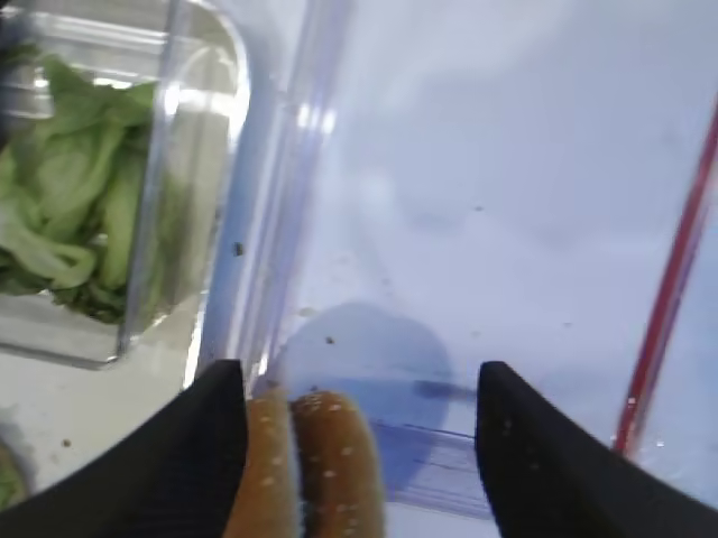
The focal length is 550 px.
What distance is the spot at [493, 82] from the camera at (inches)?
9.1 inches.
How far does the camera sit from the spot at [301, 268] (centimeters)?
It's about 24.6 centimeters away.
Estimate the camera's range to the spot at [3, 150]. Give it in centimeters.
Looks like 21.3 centimeters.
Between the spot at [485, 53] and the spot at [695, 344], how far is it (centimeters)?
roughly 15.5 centimeters
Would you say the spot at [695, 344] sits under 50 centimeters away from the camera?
Yes.
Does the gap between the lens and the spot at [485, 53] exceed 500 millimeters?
No.
